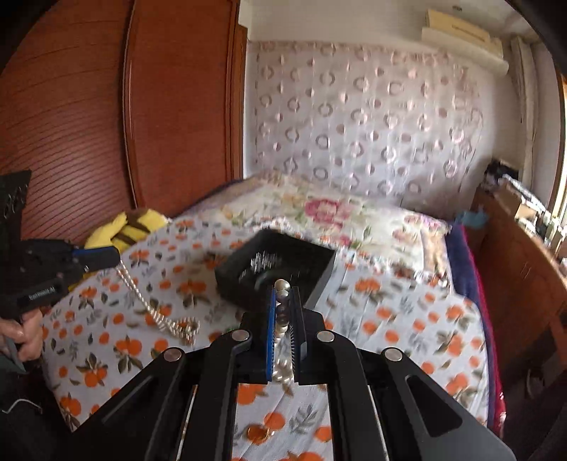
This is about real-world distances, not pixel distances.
Prompt: how far apart pixel (150, 272) and pixel (112, 175)
Roughly is fine.
Response: About 69 centimetres

Prompt: Tell me how far it is between pixel (366, 128) and pixel (413, 100). Roughly is fine.
Response: About 54 centimetres

Prompt: Of the two, pixel (265, 413) and pixel (319, 337), which is closest to the camera?
Response: Pixel (319, 337)

